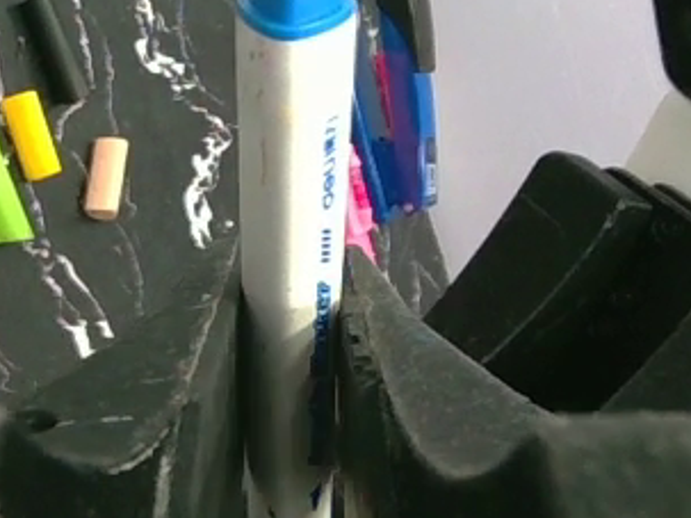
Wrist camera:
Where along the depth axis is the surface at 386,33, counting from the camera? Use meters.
It's about 0.518m away.
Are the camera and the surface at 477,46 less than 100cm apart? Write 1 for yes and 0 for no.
1
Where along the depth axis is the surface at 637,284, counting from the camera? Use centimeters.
That's 17.0cm.
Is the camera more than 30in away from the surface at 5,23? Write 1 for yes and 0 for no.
0
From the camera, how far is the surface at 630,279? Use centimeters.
Close to 17.1cm.
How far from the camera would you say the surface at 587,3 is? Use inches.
That's 22.8in.
